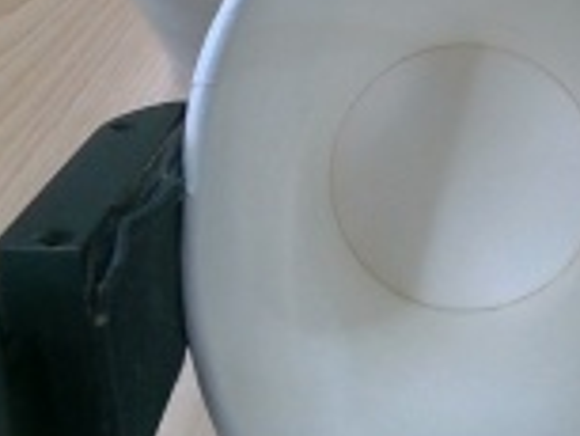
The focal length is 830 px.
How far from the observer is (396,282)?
11.2cm

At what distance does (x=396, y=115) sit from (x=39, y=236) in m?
0.051

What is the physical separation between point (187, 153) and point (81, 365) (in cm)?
2.7

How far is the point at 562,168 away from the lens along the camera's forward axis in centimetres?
10.4

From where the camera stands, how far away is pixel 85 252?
7.3 centimetres

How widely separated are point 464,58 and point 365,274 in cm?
3.2

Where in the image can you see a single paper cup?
[464, 290]

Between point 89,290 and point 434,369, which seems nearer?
point 89,290

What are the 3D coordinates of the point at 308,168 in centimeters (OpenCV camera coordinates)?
(0.3, -0.6, 10.7)

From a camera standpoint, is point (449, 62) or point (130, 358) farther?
point (449, 62)

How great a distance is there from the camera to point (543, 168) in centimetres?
10.5

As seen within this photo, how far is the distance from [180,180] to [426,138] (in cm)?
3.5

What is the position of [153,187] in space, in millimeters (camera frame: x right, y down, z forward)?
(-14, -3, 87)

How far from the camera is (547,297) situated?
0.105m

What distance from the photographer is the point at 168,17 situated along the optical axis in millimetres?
190

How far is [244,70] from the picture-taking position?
0.095 metres

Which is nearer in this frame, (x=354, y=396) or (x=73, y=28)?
(x=354, y=396)

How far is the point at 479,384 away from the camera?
0.101 metres
